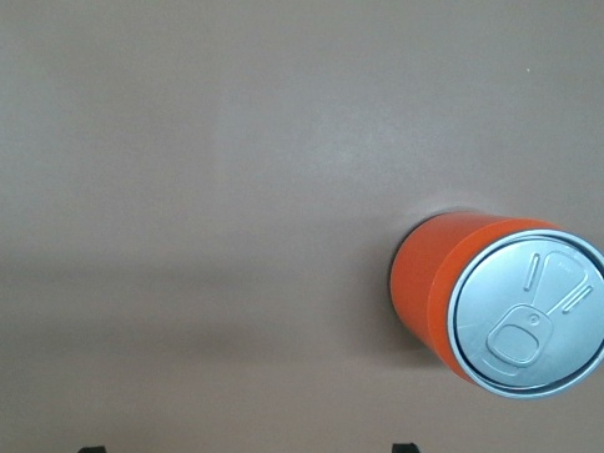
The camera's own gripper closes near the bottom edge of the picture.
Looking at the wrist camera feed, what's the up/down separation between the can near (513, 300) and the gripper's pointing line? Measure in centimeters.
0.5 centimeters up
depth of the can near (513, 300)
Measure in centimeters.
44.6 centimeters
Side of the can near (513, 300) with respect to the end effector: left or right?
Right
